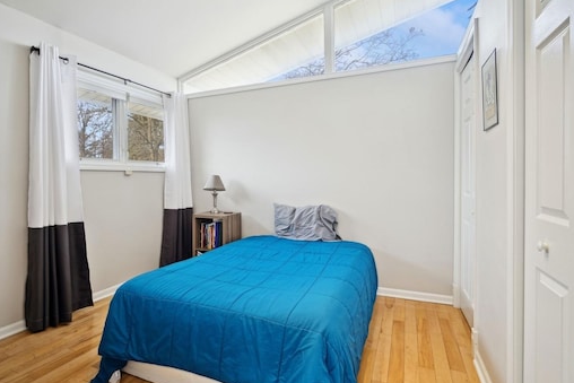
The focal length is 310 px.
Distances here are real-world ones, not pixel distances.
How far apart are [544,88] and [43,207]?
303 centimetres

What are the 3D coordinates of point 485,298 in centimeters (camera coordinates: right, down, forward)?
(111, 60, 188)

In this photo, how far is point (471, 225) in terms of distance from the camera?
2.48 metres

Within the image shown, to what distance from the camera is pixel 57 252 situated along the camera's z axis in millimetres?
2344

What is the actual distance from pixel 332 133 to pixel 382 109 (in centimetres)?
54

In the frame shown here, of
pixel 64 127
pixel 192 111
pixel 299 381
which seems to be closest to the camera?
pixel 299 381

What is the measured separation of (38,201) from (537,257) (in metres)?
3.00

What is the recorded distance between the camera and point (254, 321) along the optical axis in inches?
57.4

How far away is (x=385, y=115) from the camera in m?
3.10

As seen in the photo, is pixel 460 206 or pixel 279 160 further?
pixel 279 160

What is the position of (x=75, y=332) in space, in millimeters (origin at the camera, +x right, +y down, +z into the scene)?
(-1627, 1078, 2252)

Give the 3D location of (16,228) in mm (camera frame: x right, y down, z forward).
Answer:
(-2081, 286, 2183)

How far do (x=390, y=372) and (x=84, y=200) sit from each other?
9.12 feet

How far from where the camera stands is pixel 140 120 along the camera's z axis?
3365 millimetres

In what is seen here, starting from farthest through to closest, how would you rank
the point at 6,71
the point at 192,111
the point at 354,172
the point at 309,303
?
1. the point at 192,111
2. the point at 354,172
3. the point at 6,71
4. the point at 309,303

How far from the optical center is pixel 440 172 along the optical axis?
2978mm

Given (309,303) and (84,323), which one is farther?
(84,323)

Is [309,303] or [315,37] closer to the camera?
[309,303]

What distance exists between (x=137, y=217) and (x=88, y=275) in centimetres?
79

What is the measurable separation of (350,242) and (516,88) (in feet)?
6.52

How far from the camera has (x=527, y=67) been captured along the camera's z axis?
1.30m

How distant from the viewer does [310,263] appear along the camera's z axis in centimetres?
232

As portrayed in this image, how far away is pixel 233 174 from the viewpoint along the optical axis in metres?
3.71
